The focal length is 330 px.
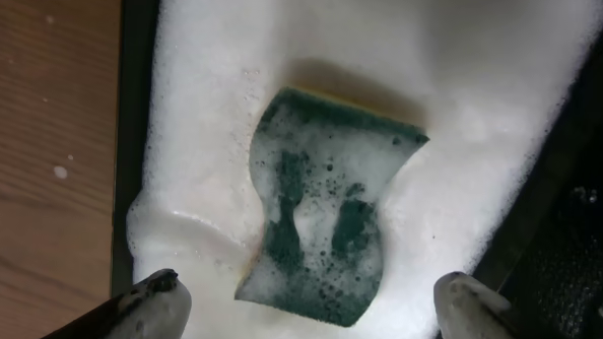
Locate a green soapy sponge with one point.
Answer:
(329, 227)

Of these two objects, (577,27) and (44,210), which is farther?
(44,210)

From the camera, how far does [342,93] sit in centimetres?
14.9

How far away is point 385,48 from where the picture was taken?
14.0 cm

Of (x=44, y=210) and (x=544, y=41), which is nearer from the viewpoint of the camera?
(x=544, y=41)

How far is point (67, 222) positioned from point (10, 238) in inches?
1.84

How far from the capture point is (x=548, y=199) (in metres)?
0.158

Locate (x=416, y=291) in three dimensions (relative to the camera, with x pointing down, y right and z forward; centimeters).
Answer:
(6.8, 6.4, 18.0)

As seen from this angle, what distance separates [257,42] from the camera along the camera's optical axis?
5.64 inches

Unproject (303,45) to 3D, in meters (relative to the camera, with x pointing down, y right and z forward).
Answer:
(-0.053, 0.001, 0.141)

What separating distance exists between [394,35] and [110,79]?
144 millimetres

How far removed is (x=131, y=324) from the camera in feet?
0.239

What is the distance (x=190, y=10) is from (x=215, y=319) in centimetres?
17.1

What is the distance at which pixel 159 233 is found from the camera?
194mm

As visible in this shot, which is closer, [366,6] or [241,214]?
[366,6]

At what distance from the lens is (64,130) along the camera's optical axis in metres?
0.188

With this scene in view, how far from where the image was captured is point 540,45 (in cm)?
13.6

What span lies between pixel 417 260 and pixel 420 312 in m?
0.034
